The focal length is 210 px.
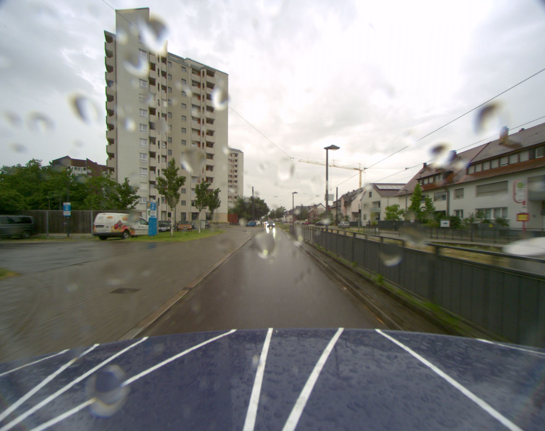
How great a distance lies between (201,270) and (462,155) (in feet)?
138

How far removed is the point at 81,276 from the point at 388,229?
38.5m

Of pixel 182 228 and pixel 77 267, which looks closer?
pixel 77 267

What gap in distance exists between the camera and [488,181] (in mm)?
24051

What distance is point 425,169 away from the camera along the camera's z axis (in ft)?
129

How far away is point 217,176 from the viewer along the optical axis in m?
49.6

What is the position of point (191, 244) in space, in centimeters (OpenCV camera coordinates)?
(-523, 188, 1335)

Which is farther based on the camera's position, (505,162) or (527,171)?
(505,162)

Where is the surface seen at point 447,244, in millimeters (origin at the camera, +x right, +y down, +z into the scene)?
(10882, 1805, 13003)

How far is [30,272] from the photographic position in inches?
233

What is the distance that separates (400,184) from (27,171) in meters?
86.3

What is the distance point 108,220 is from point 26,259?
6410mm

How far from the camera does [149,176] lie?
1469 inches

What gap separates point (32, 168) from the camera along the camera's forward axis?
145 ft

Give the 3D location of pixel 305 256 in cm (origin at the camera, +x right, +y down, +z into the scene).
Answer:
(145, 182, 928)

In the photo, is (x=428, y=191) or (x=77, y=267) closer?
(x=77, y=267)

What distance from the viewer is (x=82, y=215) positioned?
61.3 ft

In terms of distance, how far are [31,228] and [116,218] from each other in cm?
1091

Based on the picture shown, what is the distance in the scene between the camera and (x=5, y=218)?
1580cm

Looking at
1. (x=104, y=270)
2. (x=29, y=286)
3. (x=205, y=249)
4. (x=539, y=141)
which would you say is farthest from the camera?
(x=539, y=141)

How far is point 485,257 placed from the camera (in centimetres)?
931

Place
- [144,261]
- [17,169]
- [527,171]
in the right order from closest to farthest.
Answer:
[144,261] < [527,171] < [17,169]

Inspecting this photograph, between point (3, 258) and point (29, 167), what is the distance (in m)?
57.6
